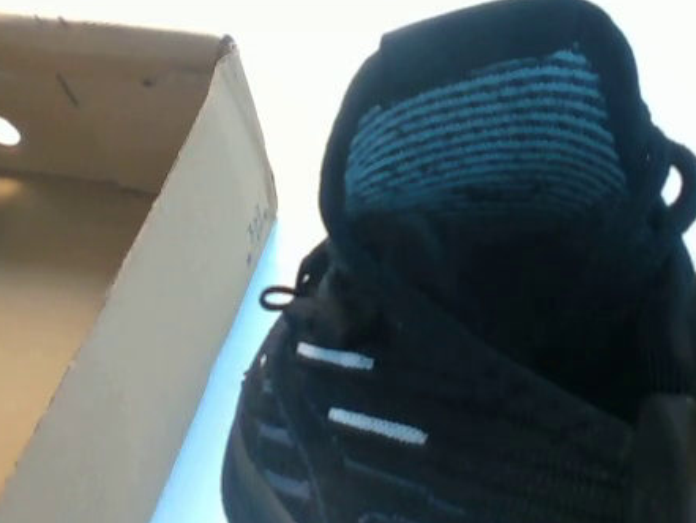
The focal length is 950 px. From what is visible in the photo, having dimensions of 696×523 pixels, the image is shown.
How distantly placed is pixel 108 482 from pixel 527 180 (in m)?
0.287

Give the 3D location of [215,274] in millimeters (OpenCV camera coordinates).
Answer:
(-65, 6, 473)

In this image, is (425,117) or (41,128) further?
(41,128)

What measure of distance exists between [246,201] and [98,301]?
10.3 centimetres

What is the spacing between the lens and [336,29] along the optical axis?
650 mm

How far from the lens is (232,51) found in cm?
46.0

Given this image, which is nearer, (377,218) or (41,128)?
(377,218)

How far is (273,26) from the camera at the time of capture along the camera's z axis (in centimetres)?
65.9

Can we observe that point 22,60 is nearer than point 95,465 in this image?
No

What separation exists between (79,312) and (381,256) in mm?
405

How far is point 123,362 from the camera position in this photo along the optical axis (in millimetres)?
391

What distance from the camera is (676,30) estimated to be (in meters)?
0.605

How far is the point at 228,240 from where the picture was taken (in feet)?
1.588

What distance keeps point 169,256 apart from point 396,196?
0.917 feet

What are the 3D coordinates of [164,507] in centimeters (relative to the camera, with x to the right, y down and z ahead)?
(-8.6, 11.7, 45.7)

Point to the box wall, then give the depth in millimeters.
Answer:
[116,387], 388 millimeters

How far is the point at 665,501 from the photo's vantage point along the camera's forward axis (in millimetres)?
92

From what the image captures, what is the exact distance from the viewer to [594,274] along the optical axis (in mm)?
168
